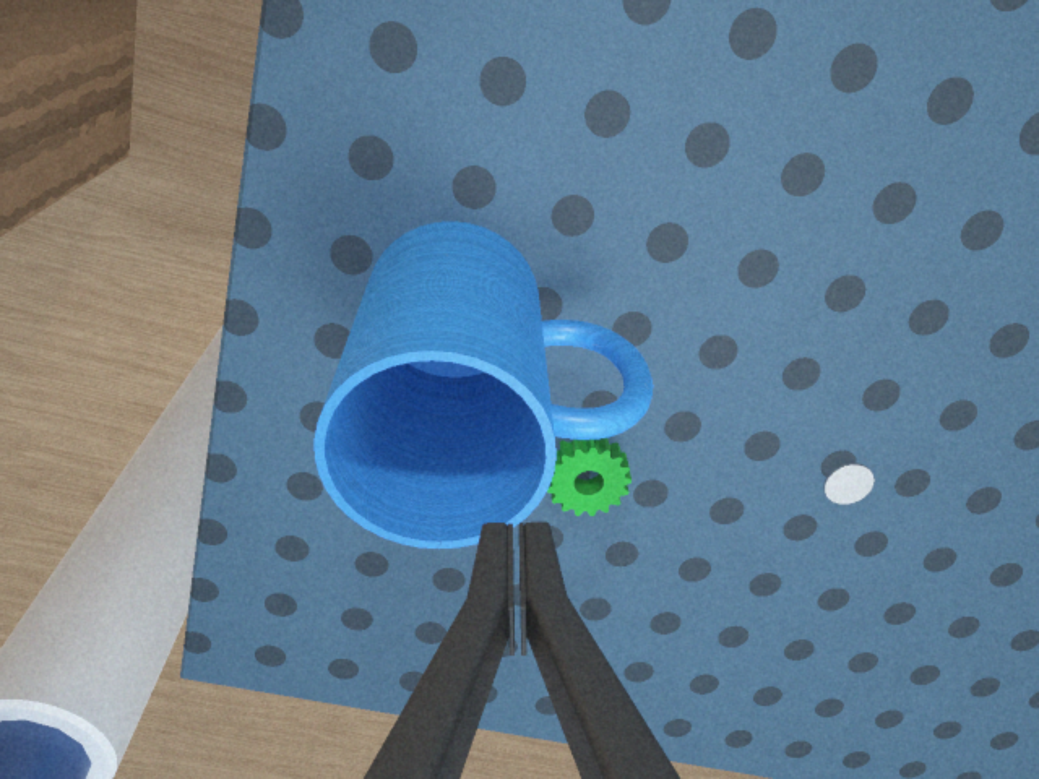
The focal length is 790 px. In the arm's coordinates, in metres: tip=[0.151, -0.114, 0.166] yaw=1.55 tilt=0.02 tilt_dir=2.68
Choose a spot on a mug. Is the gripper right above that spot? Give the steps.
Mug: at (452, 419)
Going straight down, the gripper lands at: (505, 206)
Error right in the image ≈ -0.022 m
Error up in the image ≈ -0.073 m
Image right, in the arm's axes = (cos(yaw), sin(yaw)) = (cos(1.55), sin(1.55)) = (0.021, 1.000)
Image up, in the arm's axes = (-sin(yaw), cos(yaw)) = (-1.000, 0.021)
Move = error right × image right + error up × image up = -0.022 × (0.021, 1.000) + (-0.073) × (-1.000, 0.021) = (0.073, -0.024) m
Target = tip + move = (0.151, -0.114) + (0.073, -0.024) = (0.224, -0.138) m
Length of the move = √(0.073² + (-0.024)²) = 0.077 m
Lined up (within 0.02 m)? 0.077 ≥ 0.02, so no
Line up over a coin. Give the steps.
Coin: at (848, 482)
Going straight down, the gripper lands at: (505, 206)
Error right in the image ≈ 0.161 m
Error up in the image ≈ -0.138 m
Image right, in the arm's axes = (cos(yaw), sin(yaw)) = (cos(1.55), sin(1.55)) = (0.021, 1.000)
Image up, in the arm's axes = (-sin(yaw), cos(yaw)) = (-1.000, 0.021)
Move = error right × image right + error up × image up = 0.161 × (0.021, 1.000) + (-0.138) × (-1.000, 0.021) = (0.141, 0.158) m
Target = tip + move = (0.151, -0.114) + (0.141, 0.158) = (0.292, 0.044) m
Length of the move = √(0.141² + 0.158²) = 0.212 m
Lined up already (within 0.02 m)? 0.212 ≥ 0.02, so no
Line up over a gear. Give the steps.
Gear: at (594, 487)
Going straight down, the gripper lands at: (505, 206)
Error right in the image ≈ 0.039 m
Error up in the image ≈ -0.132 m
Image right, in the arm's axes = (cos(yaw), sin(yaw)) = (cos(1.55), sin(1.55)) = (0.021, 1.000)
Image up, in the arm's axes = (-sin(yaw), cos(yaw)) = (-1.000, 0.021)
Move = error right × image right + error up × image up = 0.039 × (0.021, 1.000) + (-0.132) × (-1.000, 0.021) = (0.133, 0.036) m
Target = tip + move = (0.151, -0.114) + (0.133, 0.036) = (0.284, -0.078) m
Length of the move = √(0.133² + 0.036²) = 0.138 m
Lined up already (within 0.02 m)? 0.138 ≥ 0.02, so no
